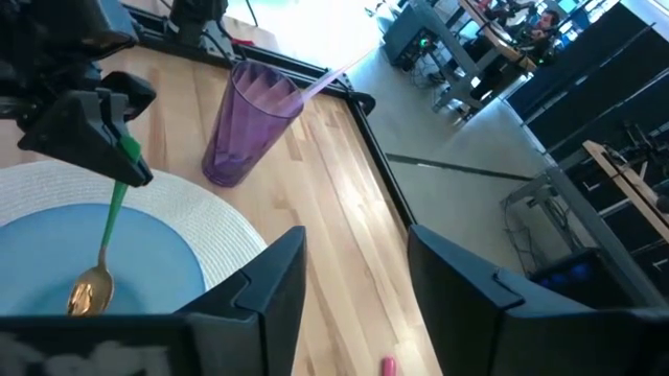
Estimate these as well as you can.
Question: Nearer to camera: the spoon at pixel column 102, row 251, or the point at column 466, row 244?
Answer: spoon at pixel column 102, row 251

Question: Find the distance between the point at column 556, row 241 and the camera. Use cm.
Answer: 305.7

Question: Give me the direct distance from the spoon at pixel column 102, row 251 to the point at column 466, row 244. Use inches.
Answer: 94.1

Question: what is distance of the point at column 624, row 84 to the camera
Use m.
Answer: 3.827

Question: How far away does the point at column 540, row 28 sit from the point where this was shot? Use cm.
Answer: 332.1

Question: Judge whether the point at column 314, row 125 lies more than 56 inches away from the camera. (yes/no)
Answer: No

